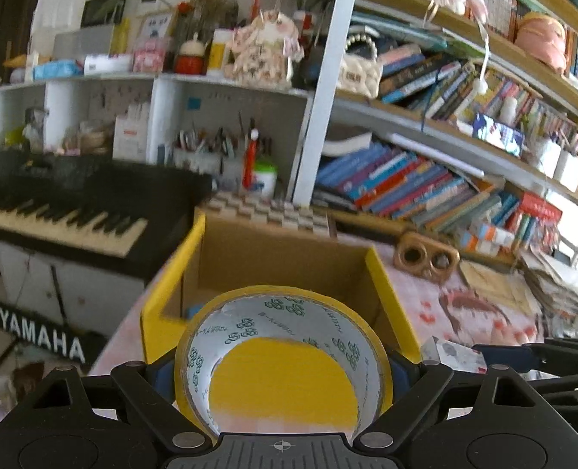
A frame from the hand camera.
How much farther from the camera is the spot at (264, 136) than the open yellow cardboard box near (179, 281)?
630 mm
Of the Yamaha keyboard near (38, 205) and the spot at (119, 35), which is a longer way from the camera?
the spot at (119, 35)
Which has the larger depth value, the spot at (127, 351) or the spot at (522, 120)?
the spot at (522, 120)
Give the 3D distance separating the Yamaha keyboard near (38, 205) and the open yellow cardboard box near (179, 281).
528 mm
